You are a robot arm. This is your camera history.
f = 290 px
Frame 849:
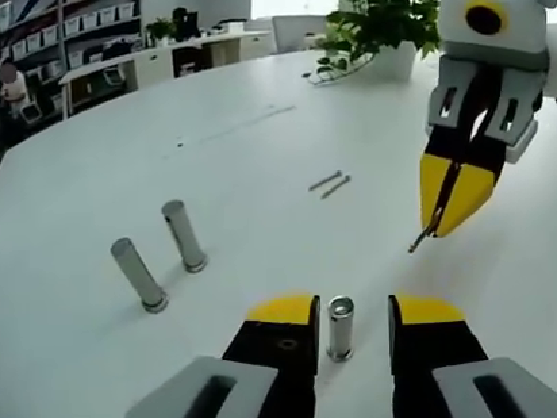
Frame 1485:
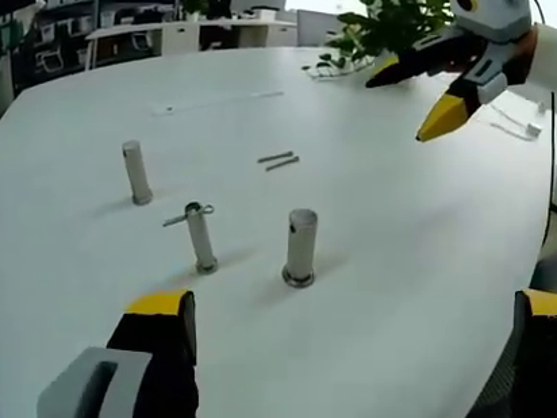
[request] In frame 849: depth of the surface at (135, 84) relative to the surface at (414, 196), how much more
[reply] 217.5 cm
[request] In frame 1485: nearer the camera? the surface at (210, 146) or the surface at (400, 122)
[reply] The surface at (210, 146)
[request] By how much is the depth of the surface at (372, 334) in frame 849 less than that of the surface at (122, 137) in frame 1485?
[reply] 21.7 cm
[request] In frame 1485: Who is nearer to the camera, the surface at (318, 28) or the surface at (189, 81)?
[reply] The surface at (189, 81)
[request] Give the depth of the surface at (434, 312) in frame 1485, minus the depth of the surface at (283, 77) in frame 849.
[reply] -59.7 cm
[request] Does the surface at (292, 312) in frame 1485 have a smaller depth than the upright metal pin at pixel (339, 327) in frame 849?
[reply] Nope
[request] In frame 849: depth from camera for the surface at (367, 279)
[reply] 22.4 cm
